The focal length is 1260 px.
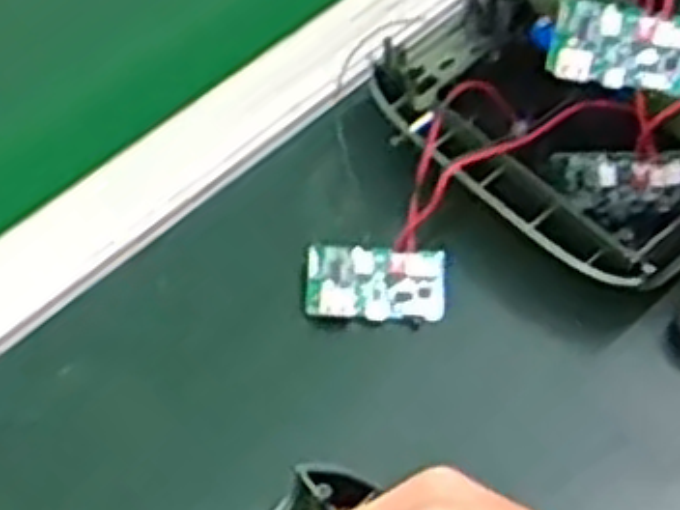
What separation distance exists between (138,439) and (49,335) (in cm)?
5.5

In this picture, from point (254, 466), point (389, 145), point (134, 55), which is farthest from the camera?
point (134, 55)

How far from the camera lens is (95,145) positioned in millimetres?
1288

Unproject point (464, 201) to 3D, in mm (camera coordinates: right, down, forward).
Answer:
(52, -22, 519)

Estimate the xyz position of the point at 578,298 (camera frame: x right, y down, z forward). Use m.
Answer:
(0.098, 0.018, 0.512)

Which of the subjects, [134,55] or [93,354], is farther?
[134,55]

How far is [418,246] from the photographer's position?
517 millimetres

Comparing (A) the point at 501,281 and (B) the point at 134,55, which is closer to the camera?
(A) the point at 501,281

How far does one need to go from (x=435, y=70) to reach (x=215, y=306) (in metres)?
0.151

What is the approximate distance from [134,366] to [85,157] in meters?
0.825

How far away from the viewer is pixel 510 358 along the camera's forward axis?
50.0 cm

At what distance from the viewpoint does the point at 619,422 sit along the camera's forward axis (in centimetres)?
48.0

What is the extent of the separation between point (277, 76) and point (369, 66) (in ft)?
0.266

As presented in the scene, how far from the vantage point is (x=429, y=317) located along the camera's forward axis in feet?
1.668

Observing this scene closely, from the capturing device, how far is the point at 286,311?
1.677ft

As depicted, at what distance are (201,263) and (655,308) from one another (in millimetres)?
186

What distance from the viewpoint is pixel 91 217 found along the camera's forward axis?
1.831 feet

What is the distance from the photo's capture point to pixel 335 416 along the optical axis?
19.36 inches

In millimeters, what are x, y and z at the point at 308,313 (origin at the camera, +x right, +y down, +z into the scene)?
(-13, 24, 510)

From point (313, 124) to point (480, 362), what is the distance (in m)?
0.126

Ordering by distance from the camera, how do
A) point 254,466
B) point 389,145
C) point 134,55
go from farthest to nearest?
point 134,55, point 389,145, point 254,466

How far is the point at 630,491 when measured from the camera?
1.523 ft

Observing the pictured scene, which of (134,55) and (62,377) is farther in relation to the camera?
(134,55)
